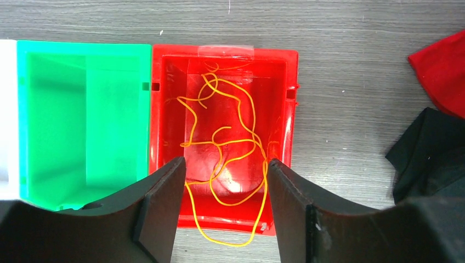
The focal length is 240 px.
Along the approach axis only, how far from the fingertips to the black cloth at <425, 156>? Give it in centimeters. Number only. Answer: 5.3
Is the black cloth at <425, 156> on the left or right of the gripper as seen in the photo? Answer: right
